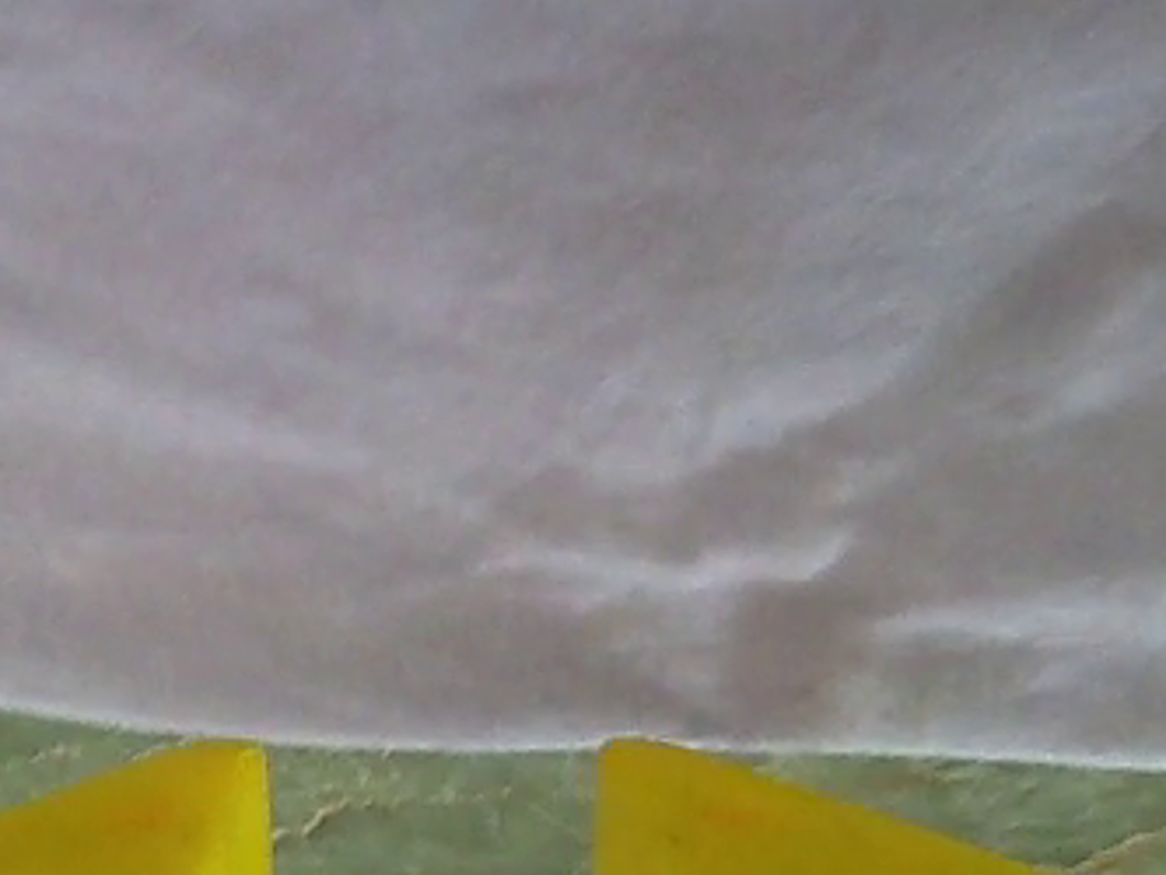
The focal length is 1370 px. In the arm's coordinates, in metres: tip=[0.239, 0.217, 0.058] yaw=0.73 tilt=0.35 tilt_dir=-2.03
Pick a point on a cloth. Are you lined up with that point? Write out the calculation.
Cloth: pixel (786, 187)
Going straight down, the gripper lands at: (583, 427)
Offset right in the picture ≈ 0.015 m
Offset up in the picture ≈ 0.027 m
Picture right, in the arm's axes = (cos(yaw), sin(yaw)) = (cos(0.73), sin(0.73)) = (0.745, 0.667)
Picture up, in the arm's axes = (-sin(yaw), cos(yaw)) = (-0.667, 0.745)
Move = offset right · picture right + offset up · picture up = 0.015 · (0.745, 0.667) + 0.027 · (-0.667, 0.745) = (-0.007, 0.030) m
Target = tip + move = (0.239, 0.217) + (-0.007, 0.030) = (0.232, 0.247) m
Length of the move = √((-0.007)² + 0.030²) = 0.031 m
Lined up (within 0.02 m)? 0.031 ≥ 0.02, so no
